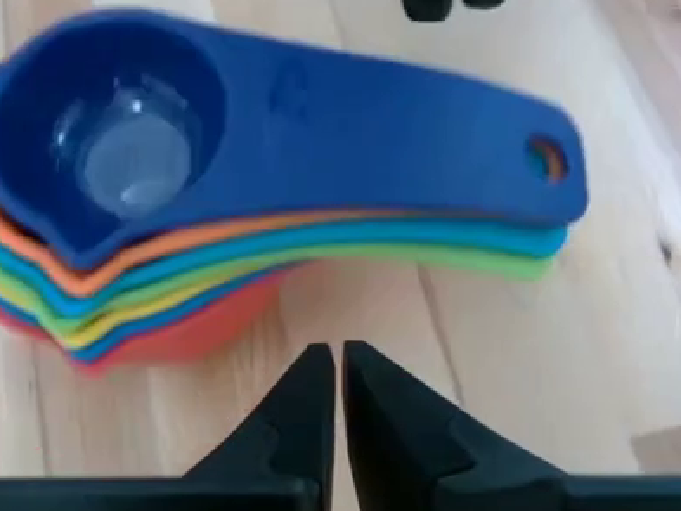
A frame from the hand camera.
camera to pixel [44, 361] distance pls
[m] I'd say 0.162 meters.
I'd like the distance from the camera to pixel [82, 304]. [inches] It's about 4.4 inches away.
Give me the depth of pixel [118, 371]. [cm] The camera is 16.3 centimeters from pixel [118, 371].
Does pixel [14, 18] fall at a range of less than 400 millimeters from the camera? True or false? True.
